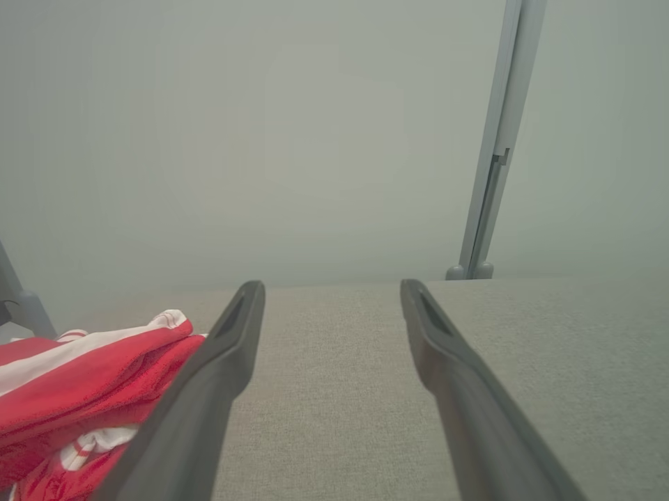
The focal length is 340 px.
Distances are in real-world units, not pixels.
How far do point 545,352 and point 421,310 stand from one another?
0.331m

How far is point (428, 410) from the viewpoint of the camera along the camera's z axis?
28.0cm

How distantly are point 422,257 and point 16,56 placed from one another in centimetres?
81.4

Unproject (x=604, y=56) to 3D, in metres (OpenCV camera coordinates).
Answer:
(0.502, -0.364, 0.624)

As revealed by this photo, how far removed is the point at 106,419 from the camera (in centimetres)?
22.9

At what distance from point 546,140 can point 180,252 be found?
78.0cm

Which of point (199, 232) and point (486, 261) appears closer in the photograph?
point (199, 232)

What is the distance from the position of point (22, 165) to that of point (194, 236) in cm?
31.8

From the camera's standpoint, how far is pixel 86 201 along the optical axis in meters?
0.648

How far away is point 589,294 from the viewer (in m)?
0.452

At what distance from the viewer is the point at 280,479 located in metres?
0.233

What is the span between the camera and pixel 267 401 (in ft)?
0.963

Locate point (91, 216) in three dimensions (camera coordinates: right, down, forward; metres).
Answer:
(-0.469, -0.067, 0.661)

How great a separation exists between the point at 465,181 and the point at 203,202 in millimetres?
527

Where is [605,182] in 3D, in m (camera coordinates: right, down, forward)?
(0.593, -0.150, 0.735)

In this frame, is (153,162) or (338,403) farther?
(153,162)

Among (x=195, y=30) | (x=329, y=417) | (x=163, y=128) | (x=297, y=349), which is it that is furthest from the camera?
(x=163, y=128)

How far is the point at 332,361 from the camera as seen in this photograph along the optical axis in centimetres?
33.6

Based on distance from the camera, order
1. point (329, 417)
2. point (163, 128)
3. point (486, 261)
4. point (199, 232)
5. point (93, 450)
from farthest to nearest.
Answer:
point (486, 261)
point (199, 232)
point (163, 128)
point (329, 417)
point (93, 450)

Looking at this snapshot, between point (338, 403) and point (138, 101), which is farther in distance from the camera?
point (138, 101)

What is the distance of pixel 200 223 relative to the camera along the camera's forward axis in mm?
690

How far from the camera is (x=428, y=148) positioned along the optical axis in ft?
2.204

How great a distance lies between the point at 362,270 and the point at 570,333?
451 mm
